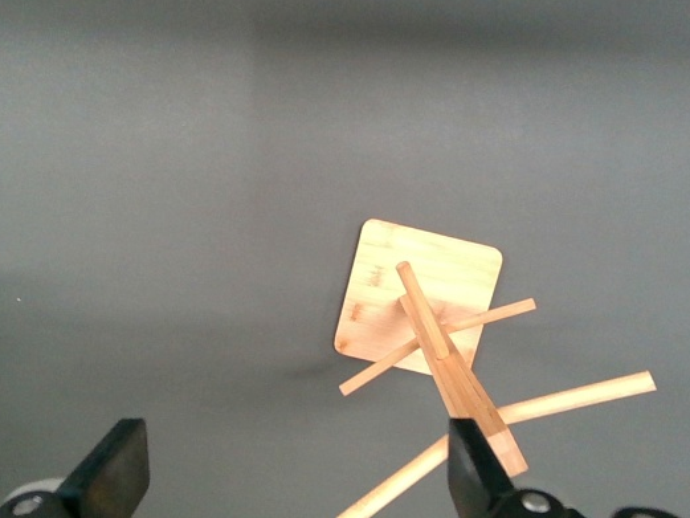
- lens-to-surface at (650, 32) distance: 566 mm
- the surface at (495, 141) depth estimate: 580 mm
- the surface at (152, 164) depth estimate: 577 mm
